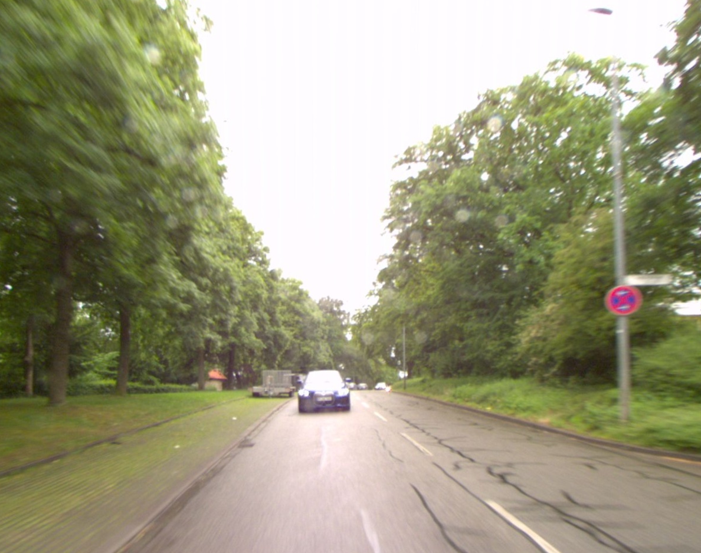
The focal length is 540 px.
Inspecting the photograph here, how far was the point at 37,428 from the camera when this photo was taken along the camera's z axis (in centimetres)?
1065

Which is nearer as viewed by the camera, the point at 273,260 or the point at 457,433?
the point at 457,433

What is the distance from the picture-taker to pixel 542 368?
20.6 meters

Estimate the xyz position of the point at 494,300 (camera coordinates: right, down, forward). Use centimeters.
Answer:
(680, 121, 2604)

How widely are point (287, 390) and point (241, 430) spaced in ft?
53.1

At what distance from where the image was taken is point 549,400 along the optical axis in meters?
15.5

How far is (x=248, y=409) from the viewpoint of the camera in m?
20.3

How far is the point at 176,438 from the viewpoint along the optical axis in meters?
11.8

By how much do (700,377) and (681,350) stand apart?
3.17ft

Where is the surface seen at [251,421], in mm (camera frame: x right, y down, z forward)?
(-3043, 4415, 15876)

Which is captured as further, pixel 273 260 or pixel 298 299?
pixel 298 299

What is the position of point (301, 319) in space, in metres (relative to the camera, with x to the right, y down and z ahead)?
(-6.68, 5.93, 72.55)

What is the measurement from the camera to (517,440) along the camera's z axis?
11.4 metres

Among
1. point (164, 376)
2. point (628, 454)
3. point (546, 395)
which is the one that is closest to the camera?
point (628, 454)

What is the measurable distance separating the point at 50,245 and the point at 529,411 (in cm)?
1513

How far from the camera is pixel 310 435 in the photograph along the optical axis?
12.2 m

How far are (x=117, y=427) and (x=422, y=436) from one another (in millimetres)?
7398

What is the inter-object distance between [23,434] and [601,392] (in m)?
14.7

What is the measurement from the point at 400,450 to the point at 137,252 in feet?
19.5

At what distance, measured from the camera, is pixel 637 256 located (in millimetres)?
16278

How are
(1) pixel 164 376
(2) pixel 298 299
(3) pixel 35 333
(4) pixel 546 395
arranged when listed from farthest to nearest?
1. (2) pixel 298 299
2. (1) pixel 164 376
3. (3) pixel 35 333
4. (4) pixel 546 395

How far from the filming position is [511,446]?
10.5 m

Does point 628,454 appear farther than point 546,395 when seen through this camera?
No
